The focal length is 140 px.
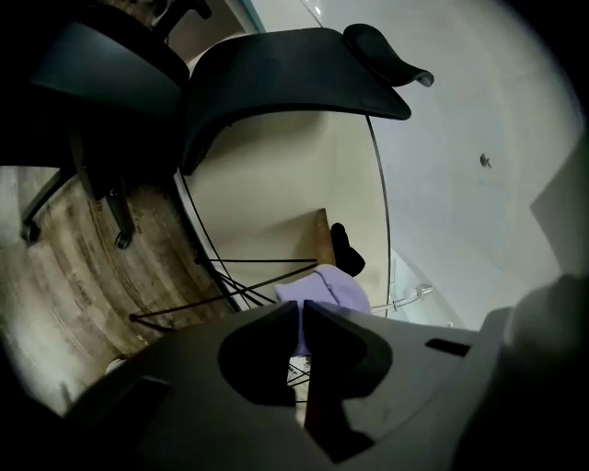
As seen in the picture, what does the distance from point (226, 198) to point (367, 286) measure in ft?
2.716

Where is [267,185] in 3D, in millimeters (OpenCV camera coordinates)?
(-121, -195, 530)

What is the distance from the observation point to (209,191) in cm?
54.4

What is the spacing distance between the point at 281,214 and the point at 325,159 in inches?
11.02

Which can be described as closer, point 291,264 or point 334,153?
point 334,153

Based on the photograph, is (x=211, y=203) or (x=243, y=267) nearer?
(x=211, y=203)

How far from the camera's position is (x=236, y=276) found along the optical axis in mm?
684

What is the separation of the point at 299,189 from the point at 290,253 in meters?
0.291

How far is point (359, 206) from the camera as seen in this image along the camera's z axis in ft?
1.762

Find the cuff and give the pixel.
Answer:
[327,287]

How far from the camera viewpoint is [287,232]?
0.598 metres

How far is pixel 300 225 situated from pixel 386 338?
544mm

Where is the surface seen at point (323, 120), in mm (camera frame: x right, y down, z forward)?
(96, -426, 428)

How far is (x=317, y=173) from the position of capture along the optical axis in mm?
504

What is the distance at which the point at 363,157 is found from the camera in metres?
0.467

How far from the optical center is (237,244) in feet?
2.076

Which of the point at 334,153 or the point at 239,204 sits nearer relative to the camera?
the point at 334,153

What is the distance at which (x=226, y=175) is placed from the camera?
1.701 ft
